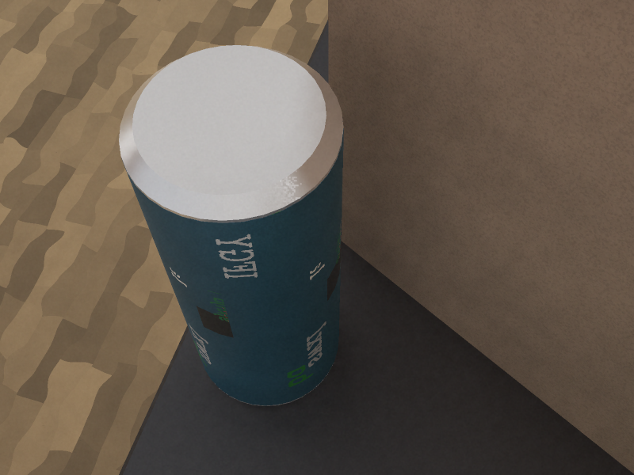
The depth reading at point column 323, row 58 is 14 inches.
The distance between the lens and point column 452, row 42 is 7 inches.
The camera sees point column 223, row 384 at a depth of 10 inches.
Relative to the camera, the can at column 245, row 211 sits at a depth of 6 inches.
